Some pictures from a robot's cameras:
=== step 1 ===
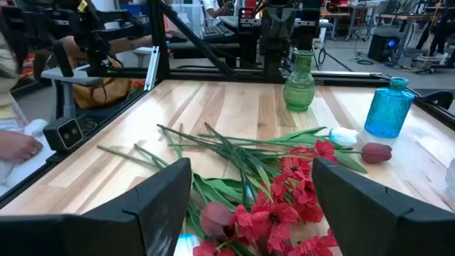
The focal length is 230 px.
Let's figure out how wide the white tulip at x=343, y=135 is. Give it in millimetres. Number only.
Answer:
31
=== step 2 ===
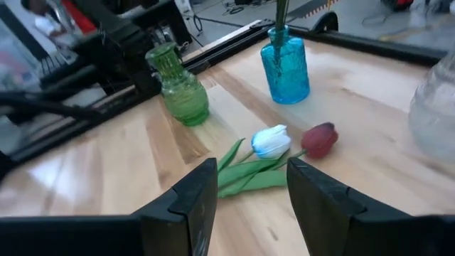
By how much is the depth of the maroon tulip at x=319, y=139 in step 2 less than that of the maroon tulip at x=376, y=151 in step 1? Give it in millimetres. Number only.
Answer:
107
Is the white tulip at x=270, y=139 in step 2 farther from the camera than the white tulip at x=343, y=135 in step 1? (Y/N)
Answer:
N.
